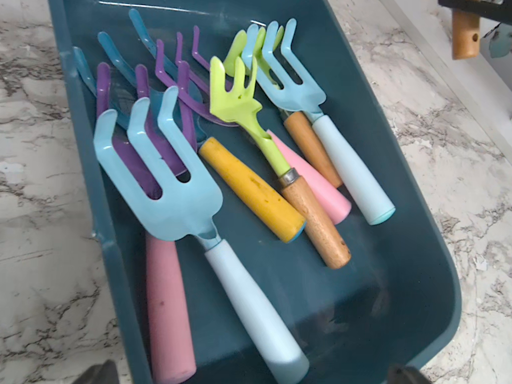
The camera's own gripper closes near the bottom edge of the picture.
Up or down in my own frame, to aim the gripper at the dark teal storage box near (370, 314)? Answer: down
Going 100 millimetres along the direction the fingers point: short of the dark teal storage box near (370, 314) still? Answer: yep
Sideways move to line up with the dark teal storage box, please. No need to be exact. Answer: 103 millimetres to the right
